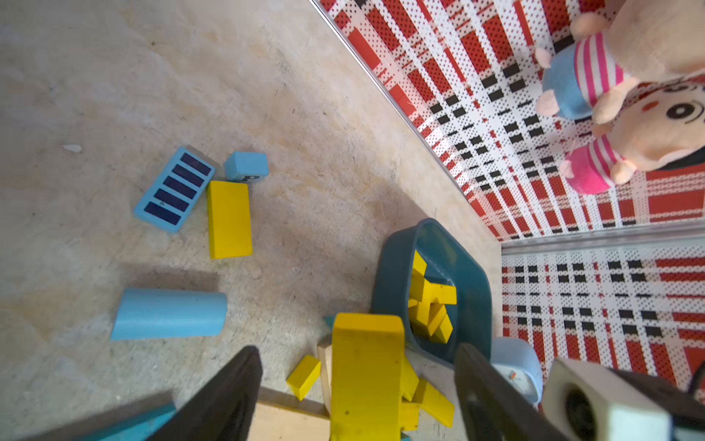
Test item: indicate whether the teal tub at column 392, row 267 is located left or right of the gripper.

Right, no doubt.

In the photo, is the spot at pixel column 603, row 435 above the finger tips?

No.

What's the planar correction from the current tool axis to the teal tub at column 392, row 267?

You'd move 4.6 cm right and 10.7 cm down.

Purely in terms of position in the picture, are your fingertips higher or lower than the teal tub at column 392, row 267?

The fingertips are lower in the picture.

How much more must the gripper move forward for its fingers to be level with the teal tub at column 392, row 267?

I'd say 19.2 cm.

